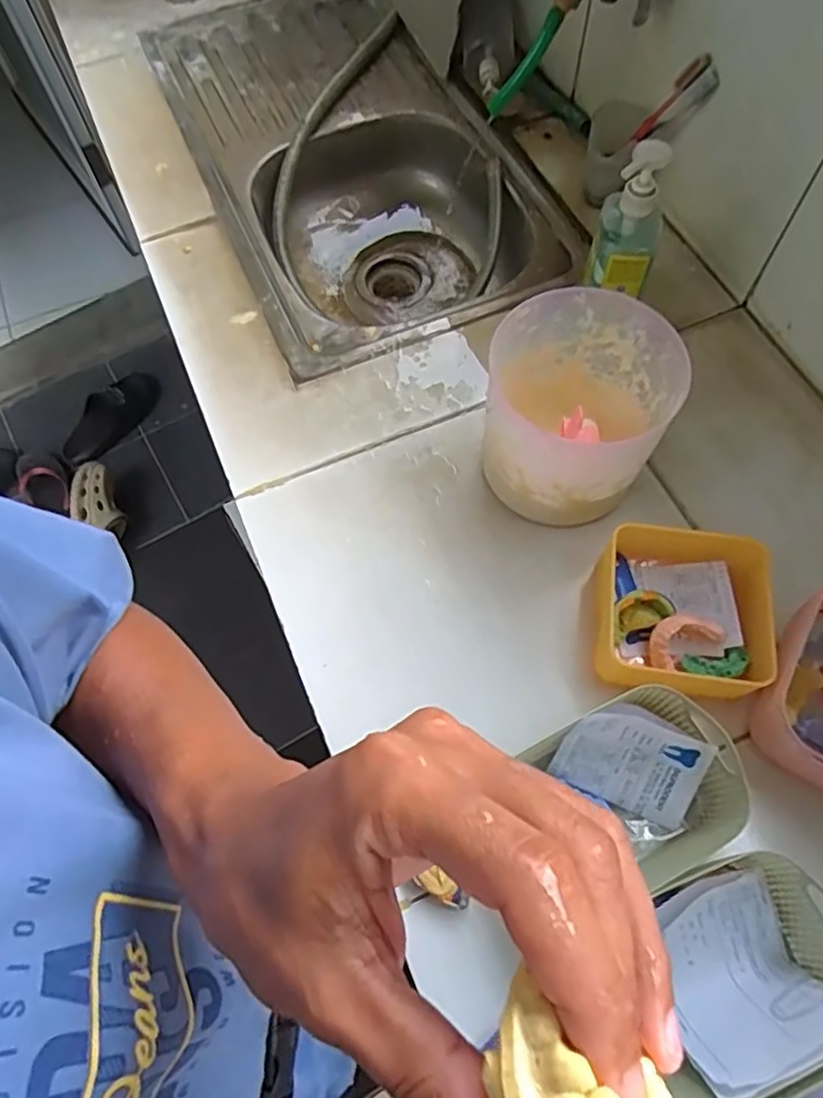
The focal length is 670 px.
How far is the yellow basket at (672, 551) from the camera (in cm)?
58.0
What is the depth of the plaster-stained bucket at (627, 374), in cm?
61.8
